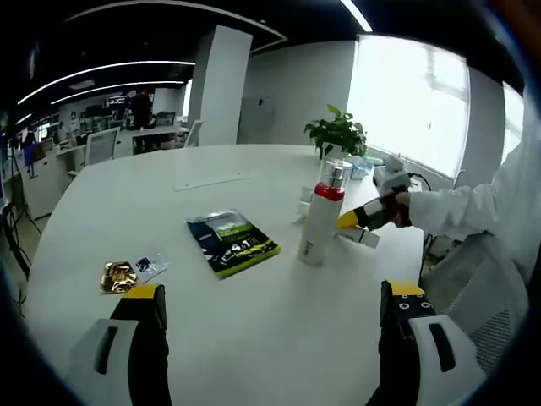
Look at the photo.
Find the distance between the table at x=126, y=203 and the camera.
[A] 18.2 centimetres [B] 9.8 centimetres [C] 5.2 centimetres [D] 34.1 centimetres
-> [D]
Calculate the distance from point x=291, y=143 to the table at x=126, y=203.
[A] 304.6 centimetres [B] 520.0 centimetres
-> [A]
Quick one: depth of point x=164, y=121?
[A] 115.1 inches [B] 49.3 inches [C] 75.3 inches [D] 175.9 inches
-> [A]
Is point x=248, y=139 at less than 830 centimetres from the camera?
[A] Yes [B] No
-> [A]
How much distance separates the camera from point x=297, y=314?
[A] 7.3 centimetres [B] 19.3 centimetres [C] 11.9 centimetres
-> [B]
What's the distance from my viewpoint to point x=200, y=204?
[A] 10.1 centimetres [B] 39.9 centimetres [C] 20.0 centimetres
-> [B]
